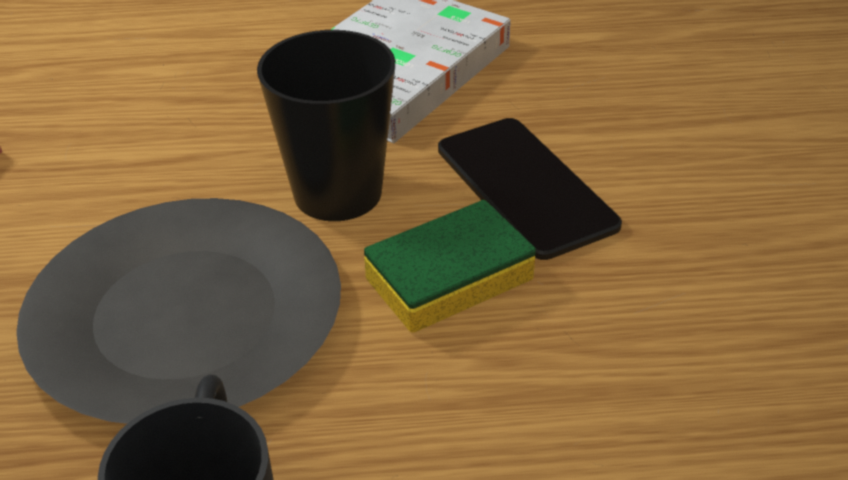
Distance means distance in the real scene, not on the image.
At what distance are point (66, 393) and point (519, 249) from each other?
28.6 centimetres

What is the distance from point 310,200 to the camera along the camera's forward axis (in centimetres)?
71.3

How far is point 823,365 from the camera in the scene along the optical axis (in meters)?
0.62

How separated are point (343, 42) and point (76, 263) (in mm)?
232

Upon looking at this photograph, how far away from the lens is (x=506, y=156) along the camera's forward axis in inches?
30.08

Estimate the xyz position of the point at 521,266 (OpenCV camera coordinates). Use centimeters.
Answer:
(6.2, 1.7, 65.9)

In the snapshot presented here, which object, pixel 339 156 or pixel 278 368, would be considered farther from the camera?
pixel 339 156

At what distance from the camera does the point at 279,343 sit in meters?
0.62

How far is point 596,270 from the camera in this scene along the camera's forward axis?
0.68m

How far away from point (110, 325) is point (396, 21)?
375 mm

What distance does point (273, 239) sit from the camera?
693 millimetres

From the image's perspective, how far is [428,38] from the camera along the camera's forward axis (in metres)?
0.86

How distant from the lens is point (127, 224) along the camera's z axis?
2.307 feet

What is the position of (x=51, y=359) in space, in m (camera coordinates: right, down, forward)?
(-0.221, 0.071, 0.613)

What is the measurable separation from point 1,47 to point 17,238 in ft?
0.89

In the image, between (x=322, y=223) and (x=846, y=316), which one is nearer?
(x=846, y=316)

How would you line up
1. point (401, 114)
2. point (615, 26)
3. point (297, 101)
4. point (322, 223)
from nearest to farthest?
point (297, 101), point (322, 223), point (401, 114), point (615, 26)
